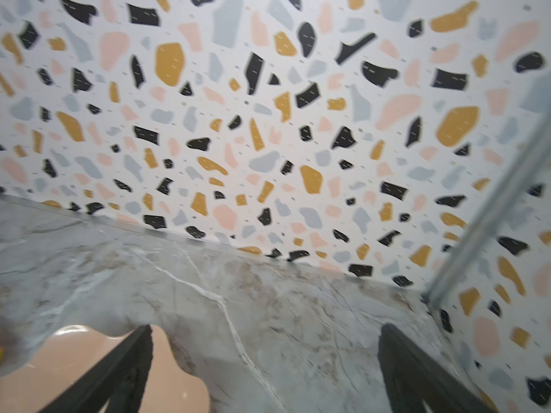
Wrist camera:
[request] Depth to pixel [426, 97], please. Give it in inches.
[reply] 15.3 in
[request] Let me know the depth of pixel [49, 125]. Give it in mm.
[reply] 452 mm
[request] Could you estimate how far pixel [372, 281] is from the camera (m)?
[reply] 0.561 m
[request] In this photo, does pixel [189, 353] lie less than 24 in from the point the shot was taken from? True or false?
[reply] true
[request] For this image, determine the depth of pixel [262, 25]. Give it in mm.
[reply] 358 mm
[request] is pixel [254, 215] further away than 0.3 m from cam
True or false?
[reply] true
